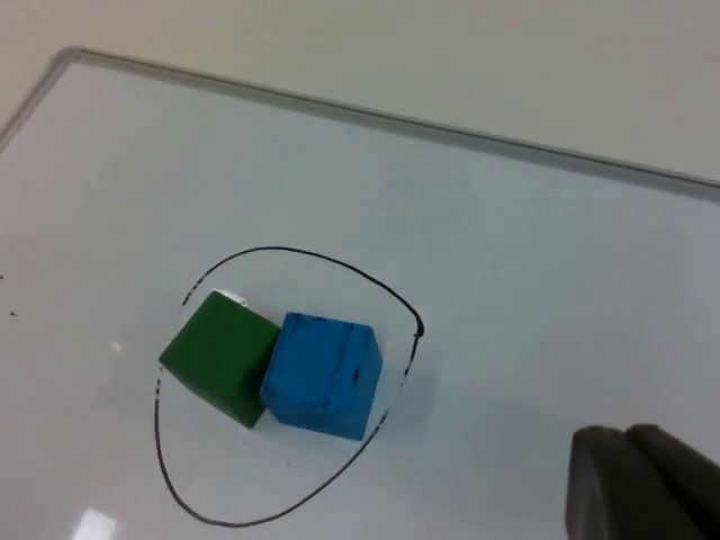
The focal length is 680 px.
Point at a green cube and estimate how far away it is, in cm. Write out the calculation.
Position in the image: (218, 354)
Edge pixels: (202, 397), (258, 315)
Size in the image = sqrt((258 - 202)^2 + (397 - 315)^2) = 99 px
Actual size: about 5.2 cm
Depth = focal length * actual size / size in the image = 680 * 5.2 / 99 = 35.7 cm
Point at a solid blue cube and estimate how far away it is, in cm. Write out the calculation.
Position in the image: (326, 362)
Edge pixels: (309, 429), (334, 319)
Size in the image = sqrt((334 - 309)^2 + (429 - 319)^2) = 113 px
Actual size: about 6.4 cm
Depth = focal length * actual size / size in the image = 680 * 6.4 / 113 = 38.5 cm
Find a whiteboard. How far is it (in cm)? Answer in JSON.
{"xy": [558, 275], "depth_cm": 41.2}
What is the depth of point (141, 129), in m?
0.52
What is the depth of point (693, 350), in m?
0.38
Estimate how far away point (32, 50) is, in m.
0.58
